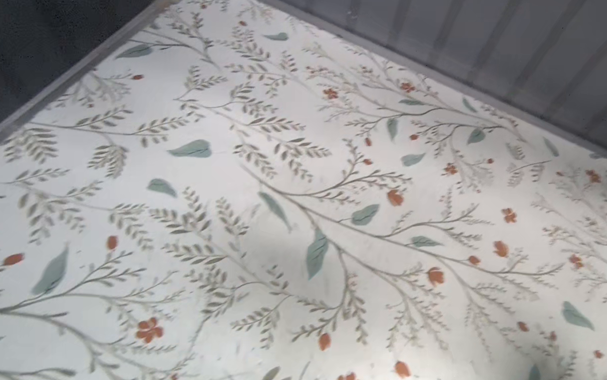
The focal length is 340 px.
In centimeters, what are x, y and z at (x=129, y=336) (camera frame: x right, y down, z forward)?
(-10.0, 8.3, 22.2)

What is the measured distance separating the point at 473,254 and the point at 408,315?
3.29 inches

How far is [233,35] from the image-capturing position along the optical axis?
1.253 ft

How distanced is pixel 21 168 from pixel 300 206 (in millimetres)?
190

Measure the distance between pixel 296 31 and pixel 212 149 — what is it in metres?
0.180

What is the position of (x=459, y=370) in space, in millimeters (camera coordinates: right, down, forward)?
(111, 121, 217)

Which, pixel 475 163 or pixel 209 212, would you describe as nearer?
pixel 209 212

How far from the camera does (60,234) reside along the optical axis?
0.254 meters

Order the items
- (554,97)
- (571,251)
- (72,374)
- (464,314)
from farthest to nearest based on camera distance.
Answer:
(554,97) → (571,251) → (464,314) → (72,374)

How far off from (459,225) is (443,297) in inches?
2.67

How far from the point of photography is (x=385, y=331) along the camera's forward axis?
0.754 feet

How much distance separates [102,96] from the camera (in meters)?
0.319

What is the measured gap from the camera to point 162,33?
14.55 inches

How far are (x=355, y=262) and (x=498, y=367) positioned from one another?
12.8 centimetres

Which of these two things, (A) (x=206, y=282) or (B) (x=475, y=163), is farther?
(B) (x=475, y=163)

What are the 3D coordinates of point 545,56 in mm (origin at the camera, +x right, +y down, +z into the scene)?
(279, -145, 350)

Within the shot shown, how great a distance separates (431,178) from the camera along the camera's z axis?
307 millimetres

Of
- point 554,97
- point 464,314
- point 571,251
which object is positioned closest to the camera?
point 464,314

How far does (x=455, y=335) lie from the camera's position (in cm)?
23.0

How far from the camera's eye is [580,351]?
0.227 m

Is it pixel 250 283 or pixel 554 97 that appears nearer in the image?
pixel 250 283

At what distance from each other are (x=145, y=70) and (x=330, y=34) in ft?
0.639

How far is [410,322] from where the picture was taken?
0.769 feet
